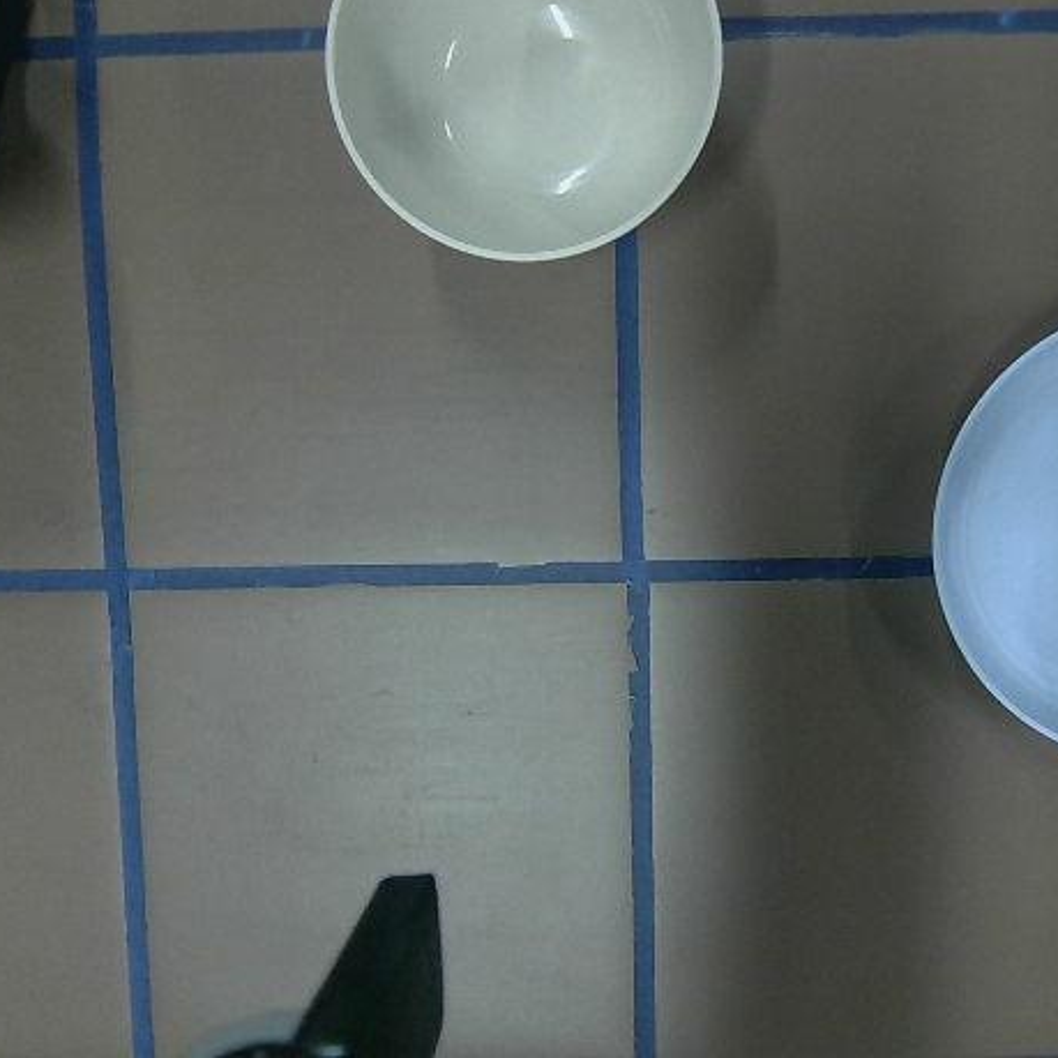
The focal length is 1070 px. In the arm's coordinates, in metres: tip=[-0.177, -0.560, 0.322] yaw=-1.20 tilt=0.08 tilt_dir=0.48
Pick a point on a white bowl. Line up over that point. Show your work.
White bowl: pixel (524, 95)
Where the gripper would land: (716, 607)
Gap right in the image ≈ -0.079 m
Gap up in the image ≈ 0.228 m
Image right, in the arm's axes = (cos(yaw), sin(yaw)) = (cos(-1.20), sin(-1.20)) = (0.362, -0.932)
Image up, in the arm's axes = (-sin(yaw), cos(yaw)) = (0.932, 0.362)
Move = gap right · image right + gap up · image up = -0.079 · (0.362, -0.932) + 0.228 · (0.932, 0.362) = (0.184, 0.156) m
Goal = tip + move = (-0.177, -0.560) + (0.184, 0.156) = (0.007, -0.404) m
Distance to move = √(0.184² + 0.156²) = 0.241 m
Lined up already (within 0.02 m)? 0.241 ≥ 0.02, so no
